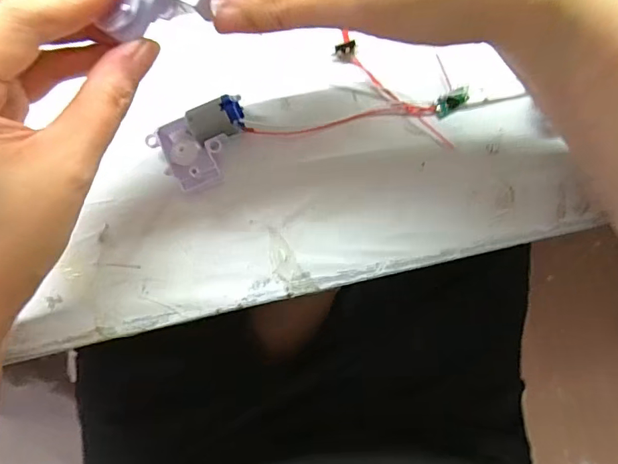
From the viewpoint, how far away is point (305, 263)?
0.238m

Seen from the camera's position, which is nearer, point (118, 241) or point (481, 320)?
point (118, 241)

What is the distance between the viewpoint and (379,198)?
0.240m

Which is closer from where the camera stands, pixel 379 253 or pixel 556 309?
pixel 379 253

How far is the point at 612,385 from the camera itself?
885 millimetres

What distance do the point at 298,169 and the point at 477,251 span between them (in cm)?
10.3

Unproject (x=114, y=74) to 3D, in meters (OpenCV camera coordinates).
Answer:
(-0.074, -0.060, 0.176)

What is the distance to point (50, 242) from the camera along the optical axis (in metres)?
0.179

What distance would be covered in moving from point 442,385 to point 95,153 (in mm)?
317

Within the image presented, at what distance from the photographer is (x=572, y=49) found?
0.533 ft

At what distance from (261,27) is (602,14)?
11.9 cm

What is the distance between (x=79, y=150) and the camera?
171 millimetres

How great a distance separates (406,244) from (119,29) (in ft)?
0.528

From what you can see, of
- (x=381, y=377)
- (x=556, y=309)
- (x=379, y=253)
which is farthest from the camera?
(x=556, y=309)

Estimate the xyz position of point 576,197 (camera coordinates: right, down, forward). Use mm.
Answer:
(139, -18, 235)

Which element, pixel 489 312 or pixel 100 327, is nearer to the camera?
pixel 100 327

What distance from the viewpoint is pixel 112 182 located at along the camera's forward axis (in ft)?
0.805

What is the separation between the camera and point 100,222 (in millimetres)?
243

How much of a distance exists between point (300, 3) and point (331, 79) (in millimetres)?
90

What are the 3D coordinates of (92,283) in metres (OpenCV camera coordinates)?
(-0.113, 0.027, 0.241)

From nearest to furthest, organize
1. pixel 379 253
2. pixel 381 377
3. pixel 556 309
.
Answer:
pixel 379 253, pixel 381 377, pixel 556 309

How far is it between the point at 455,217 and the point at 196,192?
13.7cm

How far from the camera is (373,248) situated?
0.781 feet
